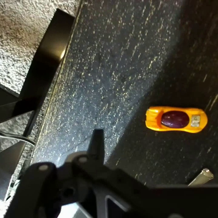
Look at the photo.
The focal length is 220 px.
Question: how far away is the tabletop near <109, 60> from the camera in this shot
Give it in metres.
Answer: 0.280 metres.

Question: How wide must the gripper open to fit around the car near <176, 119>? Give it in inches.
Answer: 1.1 inches.

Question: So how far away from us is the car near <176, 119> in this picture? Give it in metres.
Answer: 0.260 metres.

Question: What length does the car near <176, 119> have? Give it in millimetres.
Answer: 74 millimetres.

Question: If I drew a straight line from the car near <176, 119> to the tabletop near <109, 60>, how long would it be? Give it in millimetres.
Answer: 111 millimetres.

